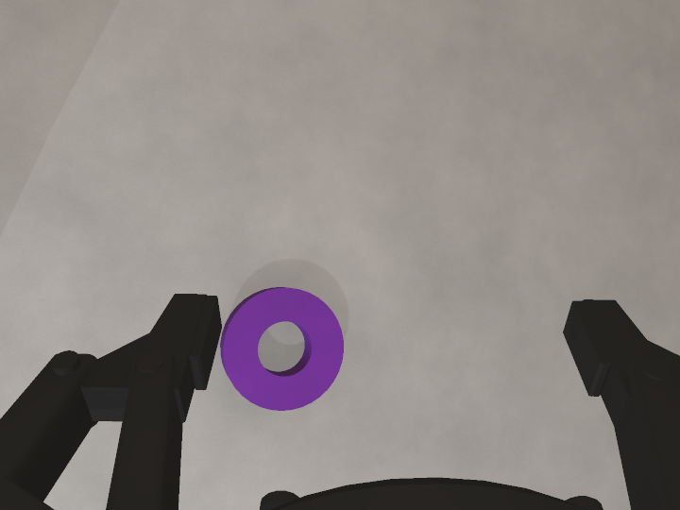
What distance separates pixel (362, 341) from the camera, in cm? No need to be exact. Number only.
Answer:
39
What distance separates pixel (323, 173) from the camera, in cm? No need to be exact. Number only.
Answer:
38
What distance separates pixel (103, 22) from the camera, in cm? No need to be exact. Number only.
Answer:
35
What distance separates pixel (545, 111) from the camera, in cm? No need to be exact. Number only.
Answer:
43
What distance separates pixel (406, 259) from the camera, in cm? No need to be exact. Number only.
Answer:
40
What distance separates pixel (290, 356) from the camera, in cm? No need to be exact. Number only.
Answer:
37
What's the range from the camera to pixel (669, 273), in cm? No need to be exact. Number only.
Answer:
45
